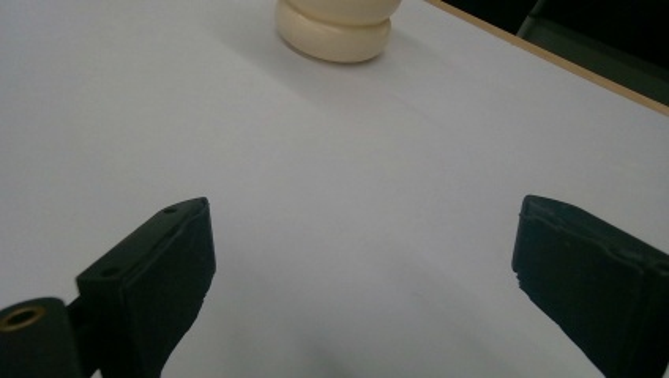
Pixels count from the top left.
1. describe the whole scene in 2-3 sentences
Two dark gripper jaws reach in from the lower left and lower right over a plain white tabletop. A cream object with rounded rings is partly cut off at the top of the frame. The table's tan edge runs across the upper right corner, with a dark area beyond it.
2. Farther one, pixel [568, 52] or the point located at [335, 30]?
Looks like pixel [568, 52].
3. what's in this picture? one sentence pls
A gripper's two dark jaws are open over a white surface, with the bottom of a cream, rounded, ringed object visible at the top edge.
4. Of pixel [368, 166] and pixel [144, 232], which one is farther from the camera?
Pixel [368, 166] is the more distant one.
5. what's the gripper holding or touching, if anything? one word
Nothing
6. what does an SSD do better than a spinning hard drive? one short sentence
An SSD reads and writes data faster because it has no moving parts.
